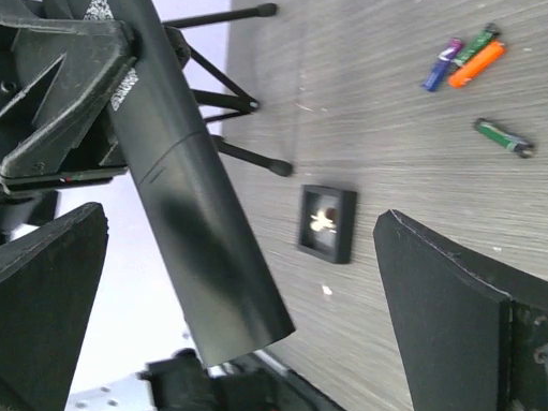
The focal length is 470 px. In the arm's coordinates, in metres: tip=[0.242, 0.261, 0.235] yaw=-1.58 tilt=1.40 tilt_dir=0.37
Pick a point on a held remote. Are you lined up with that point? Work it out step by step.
Held remote: pixel (189, 177)
Where the gripper would land if lowered vertically: (239, 220)
Gap right in the image ≈ 0.009 m (as if seen from straight overhead; perspective puts the point's pixel left of the landing spot)
Gap up in the image ≈ 0.010 m
Image right, in the arm's axes = (cos(yaw), sin(yaw)) = (cos(-1.58), sin(-1.58)) = (-0.009, -1.000)
Image up, in the arm's axes = (-sin(yaw), cos(yaw)) = (1.000, -0.009)
Move = gap right × image right + gap up × image up = 0.009 × (-0.009, -1.000) + 0.010 × (1.000, -0.009) = (0.010, -0.009) m
Target = tip + move = (0.242, 0.261) + (0.010, -0.009) = (0.252, 0.252) m
Length of the move = √(0.010² + (-0.009)²) = 0.013 m
Lined up (within 0.02 m)? 0.013 < 0.02, so yes
